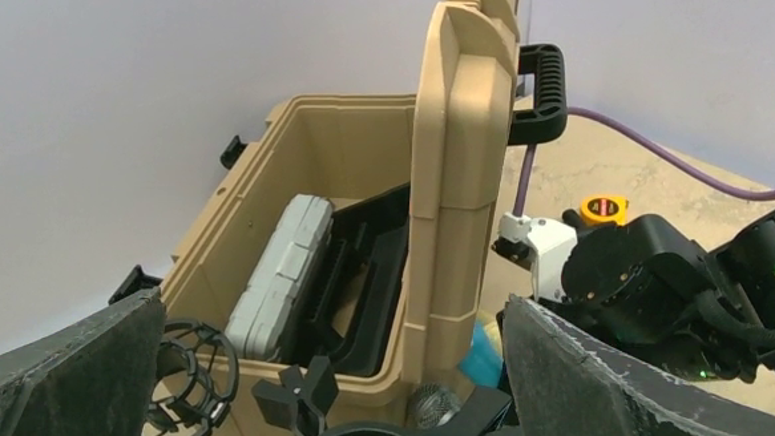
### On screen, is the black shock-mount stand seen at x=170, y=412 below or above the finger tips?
below

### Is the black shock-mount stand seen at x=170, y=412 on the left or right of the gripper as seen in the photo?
left

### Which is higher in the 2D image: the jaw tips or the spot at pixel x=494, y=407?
the jaw tips

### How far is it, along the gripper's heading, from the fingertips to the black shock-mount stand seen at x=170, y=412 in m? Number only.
0.080

